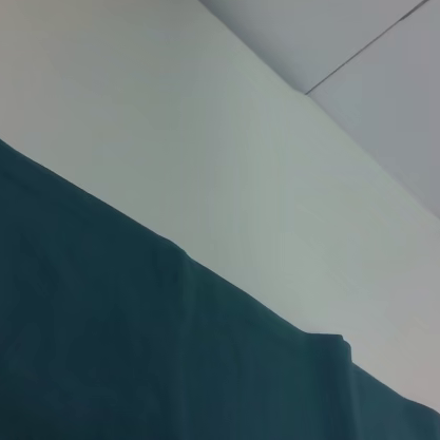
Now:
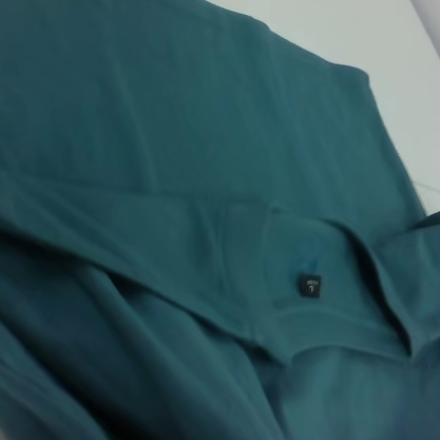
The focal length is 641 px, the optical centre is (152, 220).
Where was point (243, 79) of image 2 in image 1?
[311, 411]
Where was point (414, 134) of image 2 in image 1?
out of view
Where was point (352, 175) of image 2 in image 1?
out of view
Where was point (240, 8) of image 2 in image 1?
[319, 328]
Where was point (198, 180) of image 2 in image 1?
out of view
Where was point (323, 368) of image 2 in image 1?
out of view
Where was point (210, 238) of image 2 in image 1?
out of view
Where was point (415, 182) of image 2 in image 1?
out of view
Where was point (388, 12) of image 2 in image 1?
out of view
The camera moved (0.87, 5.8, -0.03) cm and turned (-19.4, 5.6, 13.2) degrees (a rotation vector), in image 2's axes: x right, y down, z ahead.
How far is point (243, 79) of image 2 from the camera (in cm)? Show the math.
Match in image 1: (311, 411)
Lens distortion: small
With the camera's turn undone = (311, 411) rotated by (19.4, -5.6, -13.2) degrees = (255, 157)
Parallax in y = 157 - 79 = 78 px
Pixels from centre = 157 - 220 = -63 px
Depth = (focal length · move down - pixels from centre · move ahead) / parallax = (641 · 5.8 - (-63) · (-0.03)) / 78 = (3717.8 - 1.89) / 78 = 3715.91 / 78 = 47.6 cm
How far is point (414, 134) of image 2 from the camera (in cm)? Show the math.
Match in image 1: out of view, so can't triangulate
Estimated depth ≈ 70.5 cm
